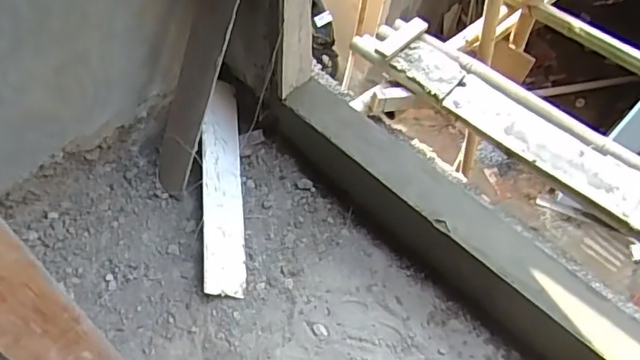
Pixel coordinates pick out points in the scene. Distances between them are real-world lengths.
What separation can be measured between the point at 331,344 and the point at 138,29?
2.921 feet

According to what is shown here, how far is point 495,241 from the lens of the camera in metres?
1.318

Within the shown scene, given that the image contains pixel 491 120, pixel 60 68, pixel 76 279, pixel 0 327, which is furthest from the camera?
pixel 491 120

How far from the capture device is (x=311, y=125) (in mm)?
1422

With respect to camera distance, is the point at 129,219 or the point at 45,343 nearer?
the point at 45,343

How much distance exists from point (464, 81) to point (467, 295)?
2.084 ft

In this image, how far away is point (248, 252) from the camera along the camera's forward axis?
1458 mm

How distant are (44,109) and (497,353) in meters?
1.230

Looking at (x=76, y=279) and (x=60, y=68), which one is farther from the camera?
(x=76, y=279)

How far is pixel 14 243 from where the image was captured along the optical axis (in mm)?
966

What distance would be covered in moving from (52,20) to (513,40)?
5.099 ft

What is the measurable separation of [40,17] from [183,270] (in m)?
0.678

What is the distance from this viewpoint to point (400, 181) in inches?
53.27

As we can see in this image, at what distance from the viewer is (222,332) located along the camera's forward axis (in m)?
1.347

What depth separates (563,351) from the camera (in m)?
1.267

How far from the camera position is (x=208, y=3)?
118.8 cm

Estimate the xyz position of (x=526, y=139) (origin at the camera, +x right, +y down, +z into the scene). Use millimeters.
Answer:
(596, -117, 1562)

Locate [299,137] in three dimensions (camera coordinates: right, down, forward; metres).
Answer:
(-0.057, -0.118, 1.495)

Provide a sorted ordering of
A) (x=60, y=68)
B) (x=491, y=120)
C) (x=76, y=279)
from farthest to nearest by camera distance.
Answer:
1. (x=491, y=120)
2. (x=76, y=279)
3. (x=60, y=68)

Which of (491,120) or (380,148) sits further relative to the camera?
(491,120)

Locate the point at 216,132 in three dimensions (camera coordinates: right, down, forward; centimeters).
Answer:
(-28.9, -13.4, 151.7)

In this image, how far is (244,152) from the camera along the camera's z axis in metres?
1.570

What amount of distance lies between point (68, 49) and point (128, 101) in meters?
0.273
